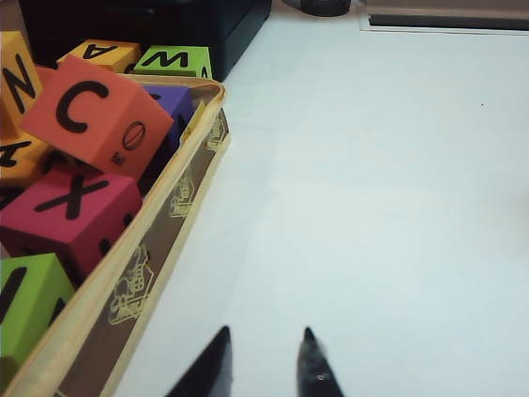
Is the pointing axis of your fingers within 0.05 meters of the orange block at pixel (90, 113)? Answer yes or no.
No.
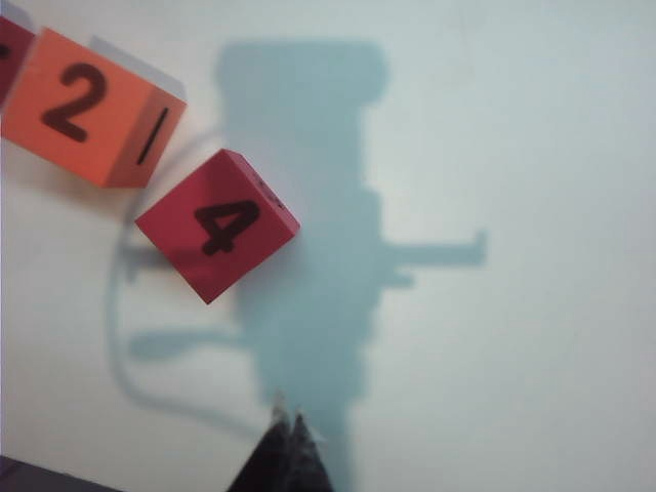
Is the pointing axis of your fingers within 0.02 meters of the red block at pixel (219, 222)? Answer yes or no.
No.
